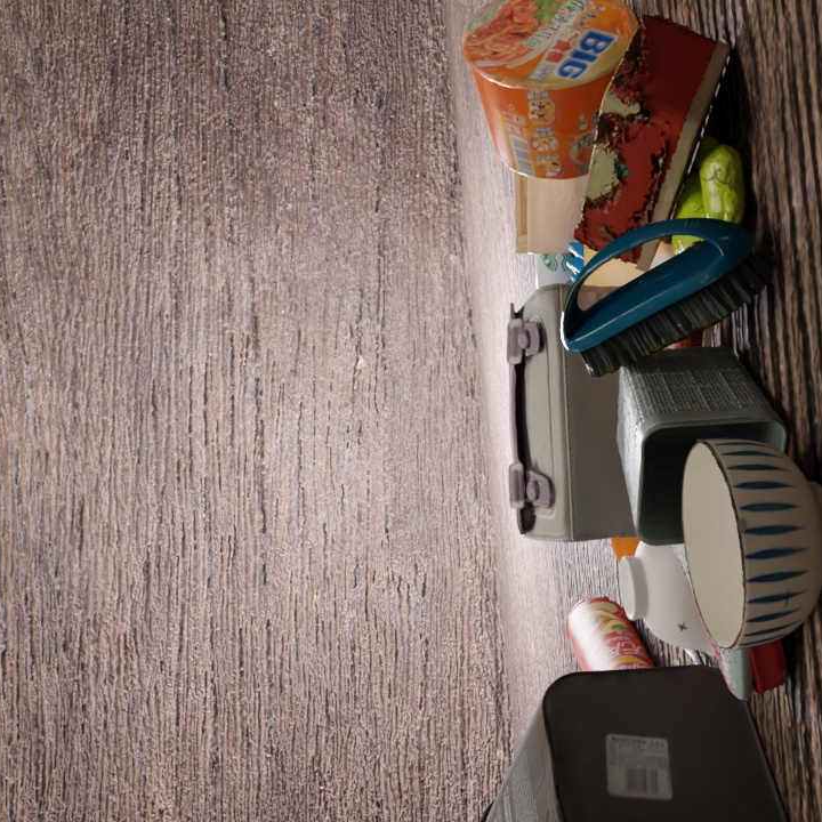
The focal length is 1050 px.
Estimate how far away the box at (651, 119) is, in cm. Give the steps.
Edges: (679, 24), (597, 251)
Real size across the line of sight ≈ 16.4 cm
Size in pixels = sqrt((679 - 597)^2 + (251 - 24)^2) = 241 px
Distance from the camera = focal length * real size / size in pixels = 1050 * 16.4 / 241 = 71.5 cm
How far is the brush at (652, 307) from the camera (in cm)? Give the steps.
Edges: (561, 331), (752, 239)
Real size across the line of sight ≈ 13.1 cm
Size in pixels = sqrt((752 - 561)^2 + (331 - 239)^2) = 212 px
Distance from the camera = focal length * real size / size in pixels = 1050 * 13.1 / 212 = 64.9 cm
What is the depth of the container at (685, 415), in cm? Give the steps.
Edges: (678, 349), (678, 544)
Real size across the line of sight ≈ 12.6 cm
Size in pixels = 544 - 349 = 195 px
Distance from the camera = focal length * real size / size in pixels = 1050 * 12.6 / 195 = 67.8 cm
